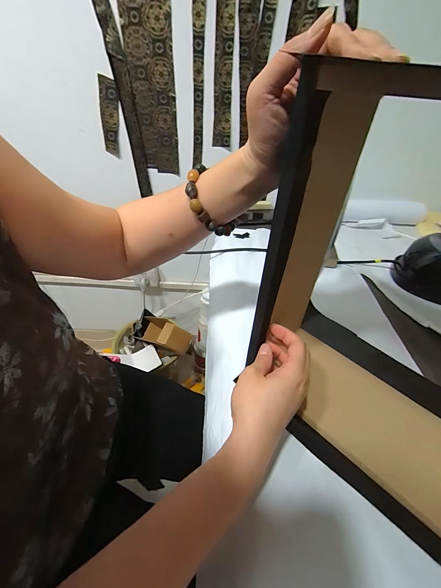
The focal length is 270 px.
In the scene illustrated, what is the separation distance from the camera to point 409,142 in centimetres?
59.9

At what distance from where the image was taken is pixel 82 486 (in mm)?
312

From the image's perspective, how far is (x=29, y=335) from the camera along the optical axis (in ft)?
0.712

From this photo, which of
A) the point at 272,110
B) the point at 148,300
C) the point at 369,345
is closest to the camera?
the point at 272,110

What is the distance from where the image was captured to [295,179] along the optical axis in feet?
0.780

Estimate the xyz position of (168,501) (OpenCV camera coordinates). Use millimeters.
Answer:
(-48, 192, 244)

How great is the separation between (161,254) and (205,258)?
2.025 ft

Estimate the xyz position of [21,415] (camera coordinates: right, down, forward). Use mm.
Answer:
(-157, 97, 210)

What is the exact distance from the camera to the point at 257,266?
641 mm

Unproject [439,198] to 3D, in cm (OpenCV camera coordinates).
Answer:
(60.0, -25.9, 73.0)

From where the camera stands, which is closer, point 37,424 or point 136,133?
point 37,424

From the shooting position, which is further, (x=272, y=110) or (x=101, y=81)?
(x=101, y=81)

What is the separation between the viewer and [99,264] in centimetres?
32.8

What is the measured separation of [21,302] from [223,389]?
271 millimetres

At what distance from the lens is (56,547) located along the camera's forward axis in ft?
0.870

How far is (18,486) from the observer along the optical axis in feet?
0.681

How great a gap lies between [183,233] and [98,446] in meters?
0.300

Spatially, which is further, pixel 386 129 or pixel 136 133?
pixel 136 133

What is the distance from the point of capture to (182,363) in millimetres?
1208

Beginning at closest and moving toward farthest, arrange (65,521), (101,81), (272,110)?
1. (272,110)
2. (65,521)
3. (101,81)

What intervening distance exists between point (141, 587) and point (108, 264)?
30.3cm

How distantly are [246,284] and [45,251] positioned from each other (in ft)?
1.153

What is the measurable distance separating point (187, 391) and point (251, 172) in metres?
0.451
